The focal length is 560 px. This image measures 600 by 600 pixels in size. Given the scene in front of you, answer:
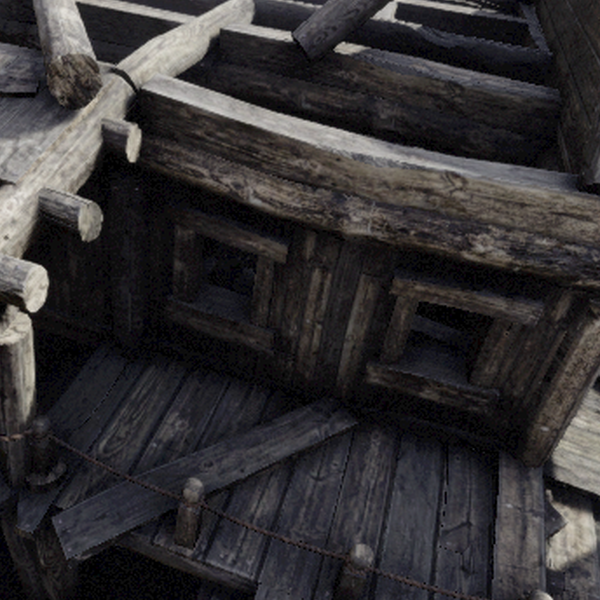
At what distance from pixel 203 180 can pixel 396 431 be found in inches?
142

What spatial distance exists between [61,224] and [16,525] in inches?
114

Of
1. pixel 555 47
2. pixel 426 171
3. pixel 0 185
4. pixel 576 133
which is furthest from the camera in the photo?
pixel 555 47

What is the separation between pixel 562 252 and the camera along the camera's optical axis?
5115mm

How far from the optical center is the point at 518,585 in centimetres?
541

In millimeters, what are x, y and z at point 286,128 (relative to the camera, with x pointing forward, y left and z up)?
(5209, 155, 1529)

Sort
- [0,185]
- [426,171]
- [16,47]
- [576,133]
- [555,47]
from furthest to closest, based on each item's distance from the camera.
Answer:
[555,47] → [576,133] → [16,47] → [426,171] → [0,185]

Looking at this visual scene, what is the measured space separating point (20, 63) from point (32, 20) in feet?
9.64

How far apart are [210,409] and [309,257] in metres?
2.10

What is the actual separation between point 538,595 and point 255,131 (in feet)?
15.0

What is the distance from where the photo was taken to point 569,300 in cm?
542

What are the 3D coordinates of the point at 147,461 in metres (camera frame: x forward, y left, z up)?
(5.61, 1.62, -1.71)

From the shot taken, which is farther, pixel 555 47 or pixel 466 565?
pixel 555 47

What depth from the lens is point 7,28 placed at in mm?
7466

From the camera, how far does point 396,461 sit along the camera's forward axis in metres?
6.29

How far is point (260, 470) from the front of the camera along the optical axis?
18.8 feet

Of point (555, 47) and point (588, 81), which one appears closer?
point (588, 81)

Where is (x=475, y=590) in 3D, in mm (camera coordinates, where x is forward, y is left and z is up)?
(5342, -1629, -2769)

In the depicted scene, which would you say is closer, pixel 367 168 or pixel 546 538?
pixel 367 168

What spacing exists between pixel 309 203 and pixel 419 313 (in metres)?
7.83

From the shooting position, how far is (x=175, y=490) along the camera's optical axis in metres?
5.33

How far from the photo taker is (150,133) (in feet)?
17.7

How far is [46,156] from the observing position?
14.2ft
